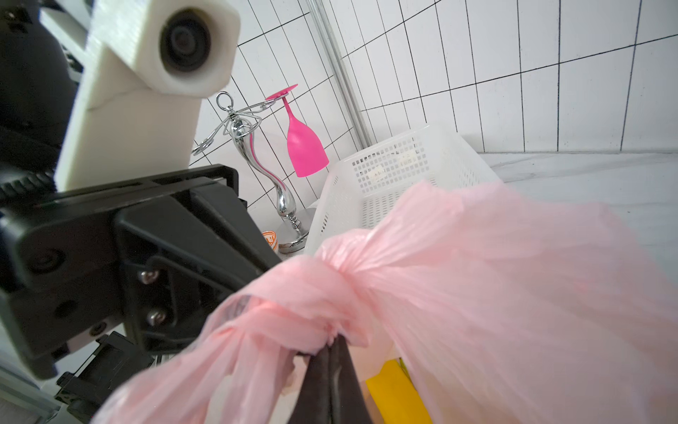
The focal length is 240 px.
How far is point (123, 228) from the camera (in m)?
0.087
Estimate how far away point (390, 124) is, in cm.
75.2
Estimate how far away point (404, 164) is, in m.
0.569
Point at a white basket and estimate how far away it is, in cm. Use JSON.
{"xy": [429, 153], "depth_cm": 54.2}
